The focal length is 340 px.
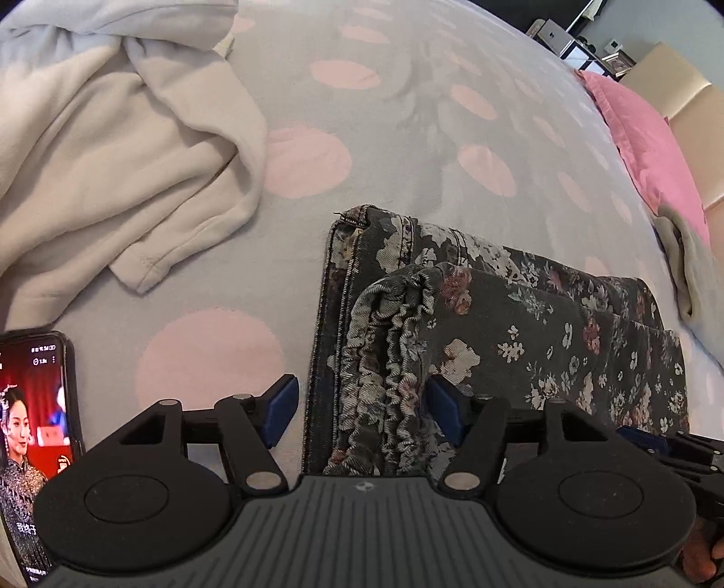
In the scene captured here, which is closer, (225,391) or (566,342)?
(225,391)

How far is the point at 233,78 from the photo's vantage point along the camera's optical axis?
18.4cm

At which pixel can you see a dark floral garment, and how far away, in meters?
[521, 326], 0.182 meters

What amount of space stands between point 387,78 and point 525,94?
350 millimetres

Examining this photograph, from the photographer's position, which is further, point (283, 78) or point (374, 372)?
point (283, 78)

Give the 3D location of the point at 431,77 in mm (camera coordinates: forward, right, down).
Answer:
(354, 83, -286)

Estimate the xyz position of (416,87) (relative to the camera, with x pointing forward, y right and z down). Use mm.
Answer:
(323, 57, -243)

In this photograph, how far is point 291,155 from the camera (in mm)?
214

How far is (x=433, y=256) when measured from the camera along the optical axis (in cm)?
18.4

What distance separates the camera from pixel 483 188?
0.285 m

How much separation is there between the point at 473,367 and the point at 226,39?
1.090 ft

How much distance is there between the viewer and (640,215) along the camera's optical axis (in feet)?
1.639

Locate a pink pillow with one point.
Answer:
(647,131)

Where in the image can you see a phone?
(32, 434)

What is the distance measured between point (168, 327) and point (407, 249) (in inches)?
5.07

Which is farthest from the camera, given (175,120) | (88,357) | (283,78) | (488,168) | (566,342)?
(488,168)

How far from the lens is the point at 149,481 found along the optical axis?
0.171 feet

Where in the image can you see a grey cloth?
[688,267]

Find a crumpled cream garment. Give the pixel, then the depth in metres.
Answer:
(104, 158), 0.132 metres

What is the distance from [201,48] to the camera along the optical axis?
158 mm

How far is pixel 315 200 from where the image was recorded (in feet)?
0.677

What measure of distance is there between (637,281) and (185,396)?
412 mm

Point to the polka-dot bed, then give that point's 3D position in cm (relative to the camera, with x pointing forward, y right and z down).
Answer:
(407,149), at (26.3, 3.5, -12.9)
